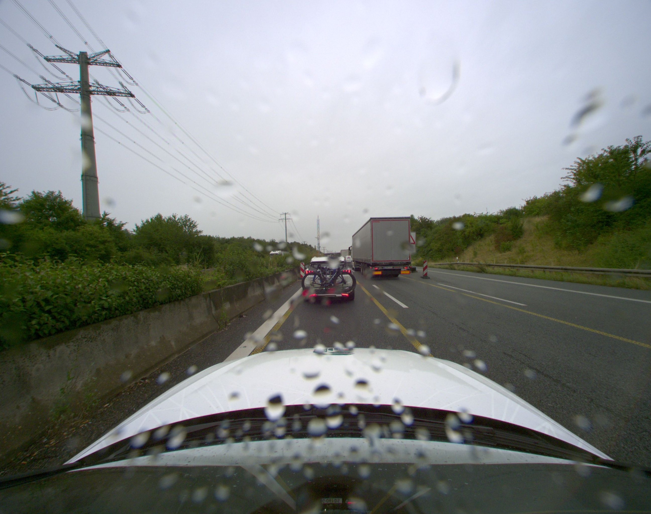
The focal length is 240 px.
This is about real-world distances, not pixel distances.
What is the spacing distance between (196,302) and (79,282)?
218cm

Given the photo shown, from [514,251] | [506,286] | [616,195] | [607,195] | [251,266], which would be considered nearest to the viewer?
[251,266]

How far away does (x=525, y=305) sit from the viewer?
7074 mm

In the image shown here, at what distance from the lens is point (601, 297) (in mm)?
8320

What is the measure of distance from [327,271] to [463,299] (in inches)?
187

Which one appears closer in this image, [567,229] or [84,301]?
[84,301]

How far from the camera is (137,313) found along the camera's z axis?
3373 mm

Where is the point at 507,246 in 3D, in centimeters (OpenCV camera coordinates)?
(1844, -90, 2537)

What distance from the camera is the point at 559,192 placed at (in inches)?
876

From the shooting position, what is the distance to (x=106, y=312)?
2953 millimetres

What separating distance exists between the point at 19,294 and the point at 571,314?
961 centimetres

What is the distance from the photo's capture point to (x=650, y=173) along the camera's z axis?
57.2ft

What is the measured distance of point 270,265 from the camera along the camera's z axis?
43.2ft

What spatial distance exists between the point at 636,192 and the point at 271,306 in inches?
1006

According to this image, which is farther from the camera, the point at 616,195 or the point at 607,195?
the point at 616,195

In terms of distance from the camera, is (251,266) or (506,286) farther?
(506,286)

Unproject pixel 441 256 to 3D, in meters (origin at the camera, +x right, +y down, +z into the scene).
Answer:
(17.43, 0.21, 38.12)

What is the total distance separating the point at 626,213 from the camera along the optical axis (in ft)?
54.8

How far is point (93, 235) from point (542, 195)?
2029 inches

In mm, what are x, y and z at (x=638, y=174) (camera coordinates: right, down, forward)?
(23182, -6018, 18332)

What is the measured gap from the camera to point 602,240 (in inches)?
678

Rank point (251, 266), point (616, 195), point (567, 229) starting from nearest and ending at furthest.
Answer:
point (251, 266), point (616, 195), point (567, 229)

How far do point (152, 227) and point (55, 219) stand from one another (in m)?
13.0
